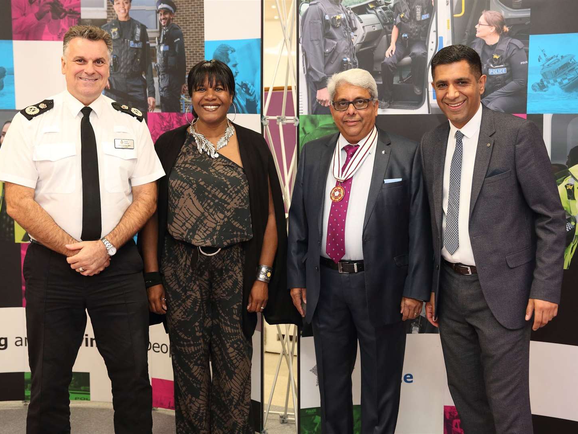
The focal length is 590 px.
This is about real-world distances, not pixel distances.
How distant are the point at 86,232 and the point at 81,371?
1620 millimetres

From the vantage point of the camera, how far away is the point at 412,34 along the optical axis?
3.08 meters

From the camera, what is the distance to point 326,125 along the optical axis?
318cm

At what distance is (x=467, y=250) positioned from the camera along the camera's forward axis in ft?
7.90

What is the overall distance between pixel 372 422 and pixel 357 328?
17.8 inches

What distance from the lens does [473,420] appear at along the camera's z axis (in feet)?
8.40

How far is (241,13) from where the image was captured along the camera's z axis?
128 inches

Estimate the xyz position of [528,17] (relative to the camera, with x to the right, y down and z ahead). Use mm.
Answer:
(1184, -983, 2922)

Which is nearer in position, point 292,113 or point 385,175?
point 385,175

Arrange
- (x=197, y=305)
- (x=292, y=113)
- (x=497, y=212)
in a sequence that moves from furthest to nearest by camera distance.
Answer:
1. (x=292, y=113)
2. (x=197, y=305)
3. (x=497, y=212)

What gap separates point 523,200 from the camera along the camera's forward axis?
2.36m

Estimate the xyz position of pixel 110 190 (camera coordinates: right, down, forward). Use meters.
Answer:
(-0.79, -0.12, 2.61)

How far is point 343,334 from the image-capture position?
9.10 feet

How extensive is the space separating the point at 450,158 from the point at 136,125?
1.42 meters

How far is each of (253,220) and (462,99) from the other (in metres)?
1.09

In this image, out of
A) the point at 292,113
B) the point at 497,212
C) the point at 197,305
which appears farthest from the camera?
the point at 292,113

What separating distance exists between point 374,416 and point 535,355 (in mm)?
976

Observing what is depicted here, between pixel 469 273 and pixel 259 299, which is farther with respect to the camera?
pixel 259 299

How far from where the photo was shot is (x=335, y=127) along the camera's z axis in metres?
3.17

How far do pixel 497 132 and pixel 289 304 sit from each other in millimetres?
1306

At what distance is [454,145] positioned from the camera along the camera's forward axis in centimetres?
249

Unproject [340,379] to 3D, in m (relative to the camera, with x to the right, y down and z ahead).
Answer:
(0.25, 0.77, 2.80)

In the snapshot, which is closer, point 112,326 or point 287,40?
point 112,326
